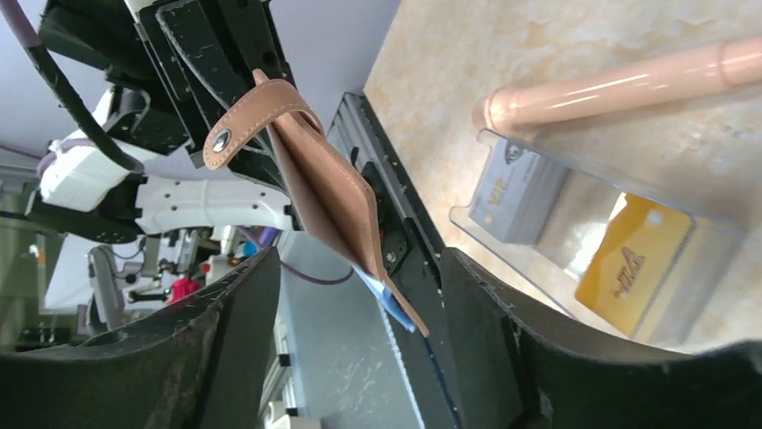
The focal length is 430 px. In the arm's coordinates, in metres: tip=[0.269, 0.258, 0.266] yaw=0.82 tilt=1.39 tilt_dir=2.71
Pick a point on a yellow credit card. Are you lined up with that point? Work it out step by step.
Yellow credit card: at (634, 262)
Where the gripper would land if lowered straight down: (673, 290)
Error right in the picture ≈ -0.019 m
Error up in the picture ≈ 0.019 m
Picture right, in the arm's axes = (cos(yaw), sin(yaw)) = (cos(0.82), sin(0.82)) = (0.682, 0.731)
Picture up, in the arm's axes = (-sin(yaw), cos(yaw)) = (-0.731, 0.682)
Move = error right * picture right + error up * picture up = -0.019 * (0.682, 0.731) + 0.019 * (-0.731, 0.682) = (-0.027, -0.001) m
Goal = tip + move = (0.269, 0.258) + (-0.027, -0.001) = (0.242, 0.257) m
Distance to move = sqrt((-0.027)^2 + (-0.001)^2) = 0.027 m
Lined up (within 0.02 m)? 0.027 >= 0.02, so no
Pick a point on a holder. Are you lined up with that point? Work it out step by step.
Holder: at (333, 188)
Where the gripper would land if lowered straight down: (673, 290)
Error right in the picture ≈ -0.018 m
Error up in the picture ≈ 0.030 m
Picture right, in the arm's axes = (cos(yaw), sin(yaw)) = (cos(0.82), sin(0.82)) = (0.682, 0.731)
Picture up, in the arm's axes = (-sin(yaw), cos(yaw)) = (-0.731, 0.682)
Move = error right * picture right + error up * picture up = -0.018 * (0.682, 0.731) + 0.030 * (-0.731, 0.682) = (-0.034, 0.007) m
Goal = tip + move = (0.269, 0.258) + (-0.034, 0.007) = (0.235, 0.265) m
Distance to move = sqrt((-0.034)^2 + 0.007^2) = 0.035 m
Lined up (within 0.02 m)? 0.035 >= 0.02, so no
